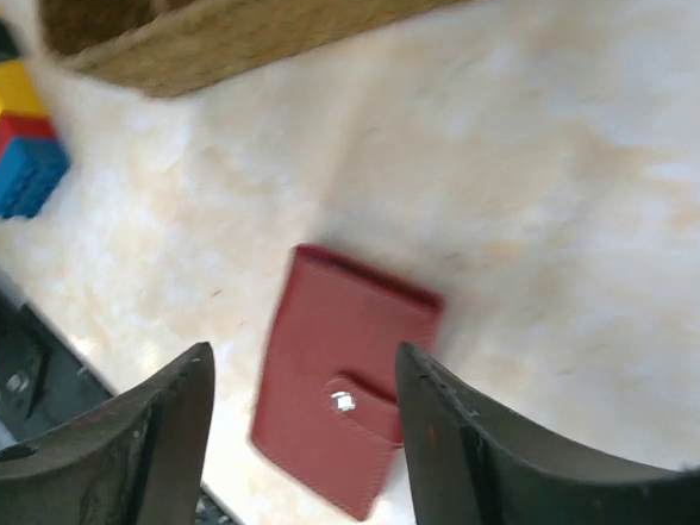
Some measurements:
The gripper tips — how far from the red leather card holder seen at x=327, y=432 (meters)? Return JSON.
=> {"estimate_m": 0.09}
